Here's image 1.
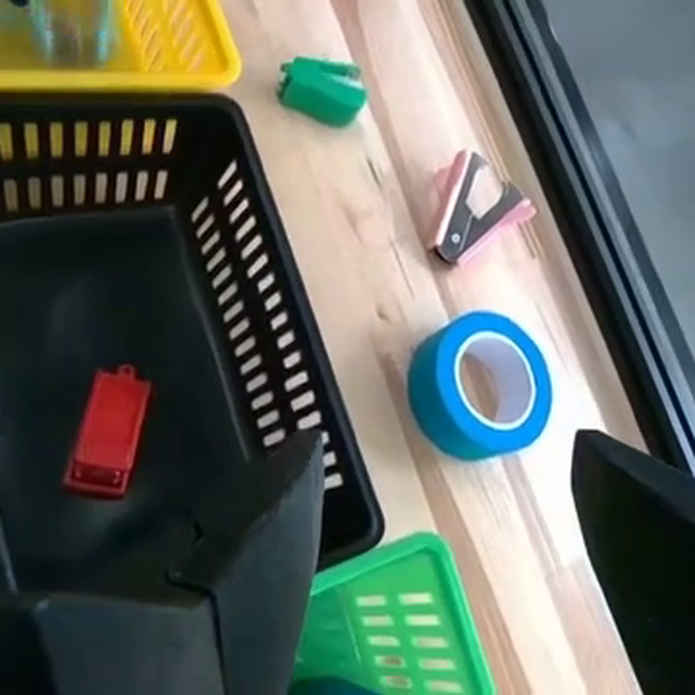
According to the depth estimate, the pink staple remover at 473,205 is 30.3 cm from the camera.
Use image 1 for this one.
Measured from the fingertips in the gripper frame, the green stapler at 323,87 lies 4.3 cm left, 6.7 cm up and 20.6 cm forward.
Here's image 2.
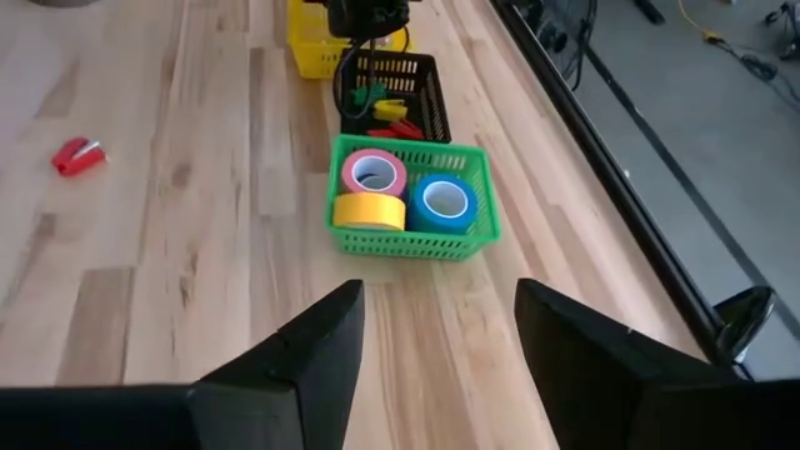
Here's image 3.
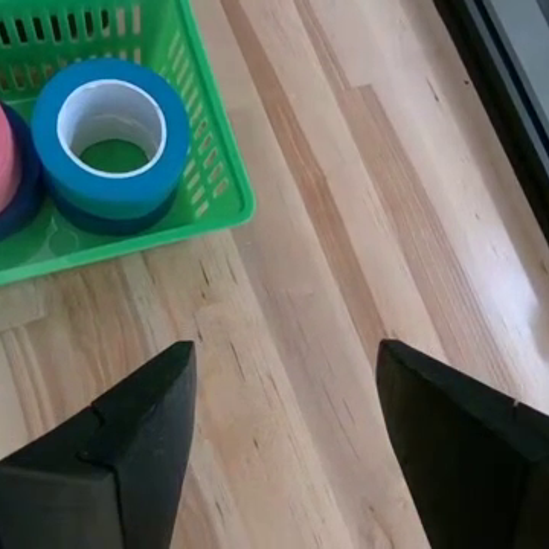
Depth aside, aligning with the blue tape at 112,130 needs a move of 7.3 cm left and 3.9 cm up.
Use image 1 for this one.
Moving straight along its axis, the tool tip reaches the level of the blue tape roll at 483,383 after 17.2 cm.
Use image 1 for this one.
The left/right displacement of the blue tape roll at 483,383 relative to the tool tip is 3.0 cm right.
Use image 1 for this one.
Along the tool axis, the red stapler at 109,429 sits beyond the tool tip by 7.1 cm.
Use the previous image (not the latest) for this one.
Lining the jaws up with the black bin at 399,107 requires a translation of 2.0 cm left and 2.0 cm up.
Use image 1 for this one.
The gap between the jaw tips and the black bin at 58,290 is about 16.7 cm.
